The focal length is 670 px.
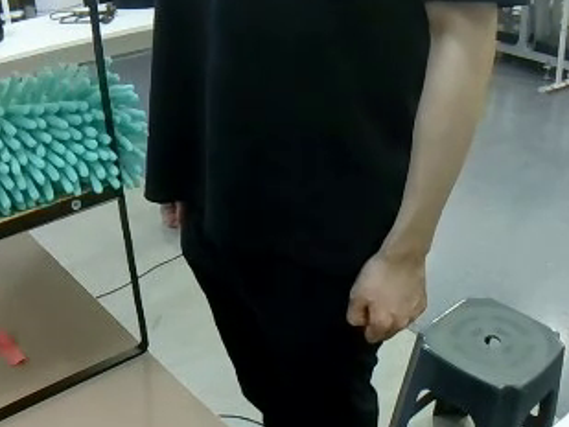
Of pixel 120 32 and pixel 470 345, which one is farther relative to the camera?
pixel 120 32

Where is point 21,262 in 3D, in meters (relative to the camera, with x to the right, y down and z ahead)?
(-0.299, 0.051, 0.713)

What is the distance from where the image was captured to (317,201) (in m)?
0.695

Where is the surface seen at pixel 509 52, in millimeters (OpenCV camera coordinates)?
(1741, -1280, 4880)

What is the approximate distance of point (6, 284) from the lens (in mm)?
673

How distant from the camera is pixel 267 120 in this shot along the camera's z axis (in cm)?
67.4

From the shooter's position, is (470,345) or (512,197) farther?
(512,197)

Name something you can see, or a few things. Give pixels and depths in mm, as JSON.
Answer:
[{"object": "person", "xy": [321, 103], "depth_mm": 651}]

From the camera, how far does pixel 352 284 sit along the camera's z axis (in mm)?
751

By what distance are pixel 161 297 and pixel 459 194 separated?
1.433 meters

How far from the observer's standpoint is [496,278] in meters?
2.268

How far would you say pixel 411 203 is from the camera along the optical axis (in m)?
0.644

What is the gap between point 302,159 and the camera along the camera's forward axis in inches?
26.79

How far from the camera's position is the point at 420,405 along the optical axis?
4.829ft

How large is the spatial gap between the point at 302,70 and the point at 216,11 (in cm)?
11.0

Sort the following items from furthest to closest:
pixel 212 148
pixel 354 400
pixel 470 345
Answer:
1. pixel 470 345
2. pixel 354 400
3. pixel 212 148

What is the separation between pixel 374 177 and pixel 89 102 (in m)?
0.321

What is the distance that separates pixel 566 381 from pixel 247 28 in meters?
1.572
